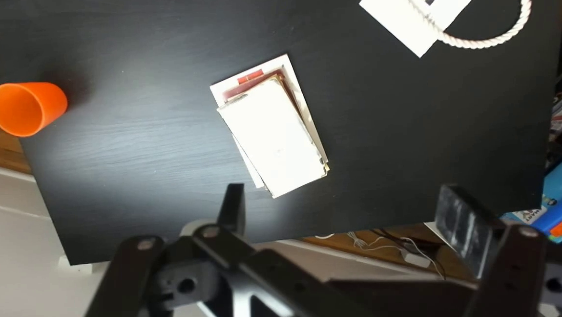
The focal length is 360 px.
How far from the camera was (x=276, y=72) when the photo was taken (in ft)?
1.859

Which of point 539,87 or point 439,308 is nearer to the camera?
point 439,308

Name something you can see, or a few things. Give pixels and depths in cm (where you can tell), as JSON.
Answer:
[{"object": "orange cup", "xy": [51, 102], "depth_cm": 53.2}, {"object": "wider white book", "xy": [273, 66], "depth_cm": 56.4}, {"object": "reddish-brown cover", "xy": [249, 84], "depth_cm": 57.1}, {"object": "rope", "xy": [475, 43]}, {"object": "printed sheet", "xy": [397, 19], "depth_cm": 54.4}]

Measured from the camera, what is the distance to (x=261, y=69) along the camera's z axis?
565 millimetres

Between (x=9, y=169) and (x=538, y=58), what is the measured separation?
135.9 centimetres

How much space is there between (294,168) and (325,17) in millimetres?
236

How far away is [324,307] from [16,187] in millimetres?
1230

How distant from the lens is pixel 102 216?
2.161 feet

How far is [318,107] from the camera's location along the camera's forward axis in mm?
592

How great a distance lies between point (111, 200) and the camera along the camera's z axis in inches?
25.47

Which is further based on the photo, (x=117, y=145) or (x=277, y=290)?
(x=117, y=145)

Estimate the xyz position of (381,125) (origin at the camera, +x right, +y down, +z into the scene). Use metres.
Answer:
(0.167, -0.054, 0.603)

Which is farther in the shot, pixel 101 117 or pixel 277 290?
pixel 101 117

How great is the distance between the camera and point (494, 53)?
1.848ft

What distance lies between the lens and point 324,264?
126.4 cm

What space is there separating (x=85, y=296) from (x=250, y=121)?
21.80 inches

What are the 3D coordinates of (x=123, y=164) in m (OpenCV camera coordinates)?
(-0.277, 0.010, 0.623)

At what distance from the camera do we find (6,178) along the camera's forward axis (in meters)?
1.049
